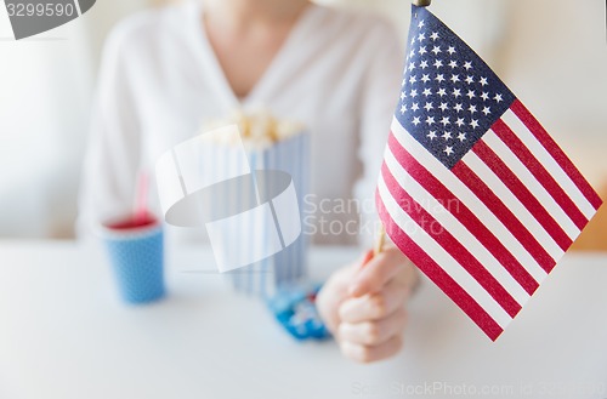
Prompt: the blue plastic cup vs point 35,1, which is further away
Reply in plain English.
Response: It would be the blue plastic cup.

Prompt: What distance is there between the blue plastic cup at pixel 136,257 and the striped popcorn box at pixel 259,191? Use centimetres. No need to be exact. Reply in plain English.
Response: Looks like 16cm.

Prompt: Let me know the depth of point 47,20. Use centimetres. No need to be exact. Reply in plain English.
Response: Around 77cm.

